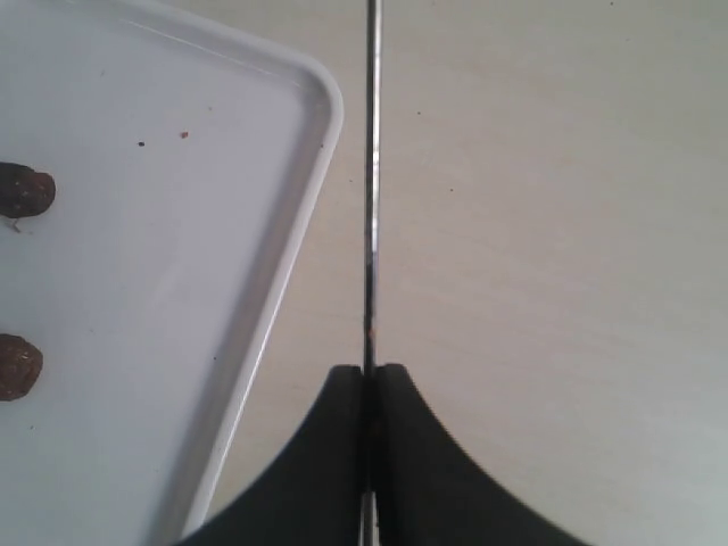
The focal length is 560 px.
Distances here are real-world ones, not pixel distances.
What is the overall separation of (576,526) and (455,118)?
198mm

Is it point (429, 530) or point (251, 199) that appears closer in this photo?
point (429, 530)

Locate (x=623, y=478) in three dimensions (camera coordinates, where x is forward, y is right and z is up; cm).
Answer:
(25.7, 11.9, -10.3)

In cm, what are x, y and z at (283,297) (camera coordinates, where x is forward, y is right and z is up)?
(25.5, -3.6, -2.1)

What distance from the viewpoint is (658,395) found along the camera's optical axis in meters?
0.268

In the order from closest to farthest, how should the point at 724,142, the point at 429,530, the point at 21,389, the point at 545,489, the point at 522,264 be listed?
the point at 429,530 → the point at 21,389 → the point at 545,489 → the point at 522,264 → the point at 724,142

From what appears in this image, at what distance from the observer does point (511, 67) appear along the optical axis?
0.979 feet

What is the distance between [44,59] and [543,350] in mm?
272

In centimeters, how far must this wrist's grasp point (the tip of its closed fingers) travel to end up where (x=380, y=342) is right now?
13.7

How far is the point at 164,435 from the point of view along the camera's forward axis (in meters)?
0.235

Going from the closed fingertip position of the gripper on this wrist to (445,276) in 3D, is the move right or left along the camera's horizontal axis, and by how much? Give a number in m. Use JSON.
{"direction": "right", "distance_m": 0.038}

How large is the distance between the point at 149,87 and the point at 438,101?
0.142m

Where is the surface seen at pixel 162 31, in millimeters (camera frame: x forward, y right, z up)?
(276, -97, 107)

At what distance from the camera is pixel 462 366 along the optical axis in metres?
0.259

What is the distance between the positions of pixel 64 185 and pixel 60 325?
0.206 feet

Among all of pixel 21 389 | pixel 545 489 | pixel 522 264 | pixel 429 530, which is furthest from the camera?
pixel 522 264

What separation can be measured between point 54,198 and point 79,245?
23 mm

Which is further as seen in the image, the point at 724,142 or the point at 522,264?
the point at 724,142

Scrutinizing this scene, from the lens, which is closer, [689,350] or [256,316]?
[256,316]

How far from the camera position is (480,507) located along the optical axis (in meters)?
0.068

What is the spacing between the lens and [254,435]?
24.1 cm

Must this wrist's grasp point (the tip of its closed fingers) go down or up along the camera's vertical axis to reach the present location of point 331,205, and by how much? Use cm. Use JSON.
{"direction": "up", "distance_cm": 5.6}

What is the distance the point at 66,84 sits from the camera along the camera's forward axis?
26.4cm

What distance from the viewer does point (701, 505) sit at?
0.848ft

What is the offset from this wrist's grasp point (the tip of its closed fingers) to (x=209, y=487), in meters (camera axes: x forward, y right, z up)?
(0.107, -0.062, -0.061)

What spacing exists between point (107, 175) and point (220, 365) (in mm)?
101

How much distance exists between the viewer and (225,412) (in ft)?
0.770
